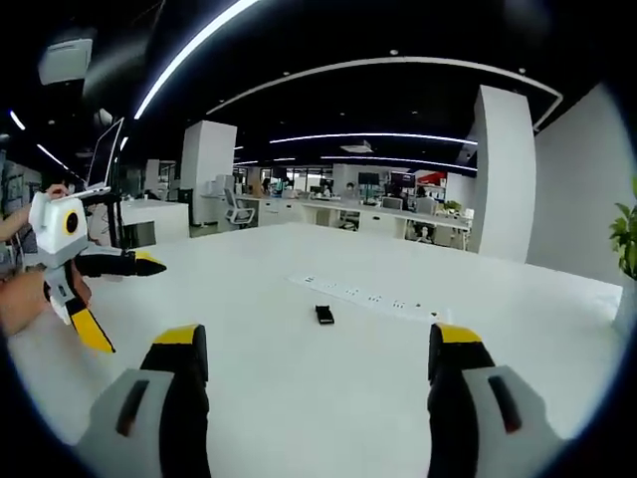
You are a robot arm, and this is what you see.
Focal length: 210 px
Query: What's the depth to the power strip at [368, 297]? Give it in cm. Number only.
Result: 33.4
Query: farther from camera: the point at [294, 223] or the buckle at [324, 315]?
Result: point at [294, 223]
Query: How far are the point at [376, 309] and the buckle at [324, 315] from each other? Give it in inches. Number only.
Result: 3.3
